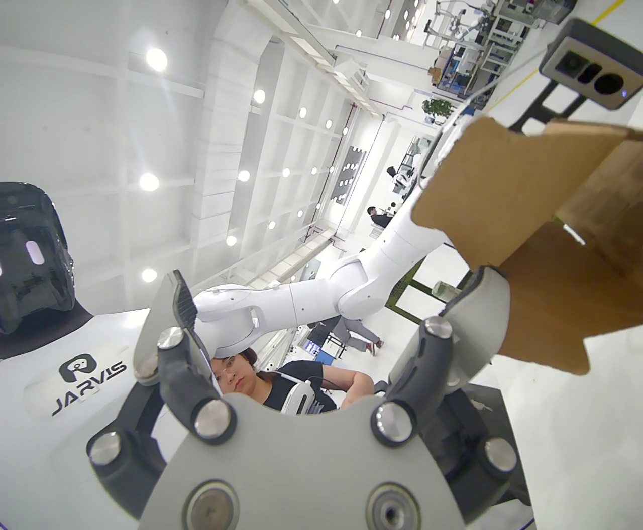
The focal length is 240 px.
Query: Is pixel <180, 161> more remote from the camera than pixel <239, 388>? Reply YES or NO.
Result: YES
Query: Is pixel <227, 58> more remote from the camera than pixel <252, 333>? Reply YES or NO.
Result: YES
Query: Is pixel <124, 68> more remote from the camera than pixel <62, 277>? Reply YES or NO.
Result: YES
Query: Let me know the depth of pixel <158, 271>. Answer in feet. Tell me briefly.
Result: 13.2 feet or so.
Query: Measure how far pixel <124, 68> and pixel <62, 277> are from each other. Answer in feet. Tell me briefly.
Result: roughly 11.9 feet
Query: What's the spatial distance between pixel <180, 161> and pixel <252, 333>? Answer in feet. Tell me briefly.
Result: Close to 13.2 feet.
Query: How far does pixel <239, 388> sit from pixel <158, 271>? Answer in feet. Tell me briefly.
Result: Roughly 13.5 feet.
